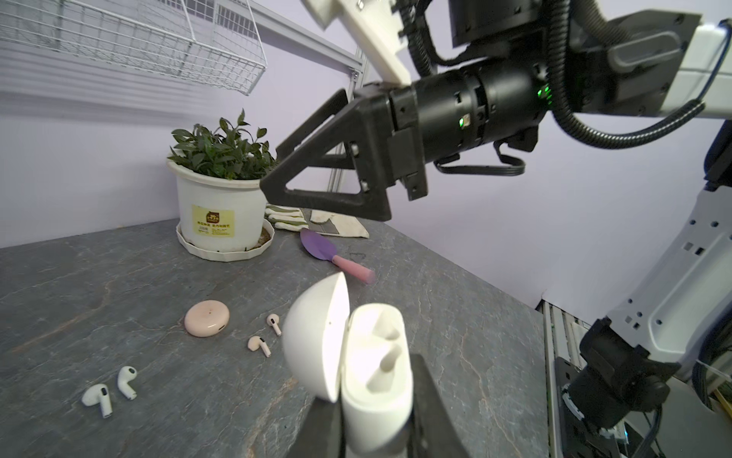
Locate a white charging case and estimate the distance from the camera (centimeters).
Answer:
(376,357), 7.3 centimeters

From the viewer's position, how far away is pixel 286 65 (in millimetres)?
620

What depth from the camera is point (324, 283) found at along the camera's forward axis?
88 millimetres

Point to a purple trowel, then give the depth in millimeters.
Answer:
[320, 247], 567 millimeters

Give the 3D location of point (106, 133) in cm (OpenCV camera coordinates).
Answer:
(-43.0, -13.9, 41.5)

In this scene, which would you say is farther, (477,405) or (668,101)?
(477,405)

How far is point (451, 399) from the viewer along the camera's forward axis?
0.353 m

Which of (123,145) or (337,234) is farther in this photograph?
(337,234)

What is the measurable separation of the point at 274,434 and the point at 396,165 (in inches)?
11.02

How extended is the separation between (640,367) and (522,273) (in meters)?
0.399

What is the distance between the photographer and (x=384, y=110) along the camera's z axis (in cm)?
13.4

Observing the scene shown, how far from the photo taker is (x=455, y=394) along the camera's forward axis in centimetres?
36.3

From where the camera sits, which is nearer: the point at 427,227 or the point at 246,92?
the point at 246,92

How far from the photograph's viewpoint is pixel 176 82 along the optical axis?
463 millimetres

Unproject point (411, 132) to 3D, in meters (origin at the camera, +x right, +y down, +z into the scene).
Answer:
(0.023, -0.049, 0.145)

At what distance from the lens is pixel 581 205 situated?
1.989 ft

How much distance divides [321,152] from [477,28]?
126 millimetres

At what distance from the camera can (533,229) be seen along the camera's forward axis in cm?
66.6

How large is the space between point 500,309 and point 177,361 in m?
0.591
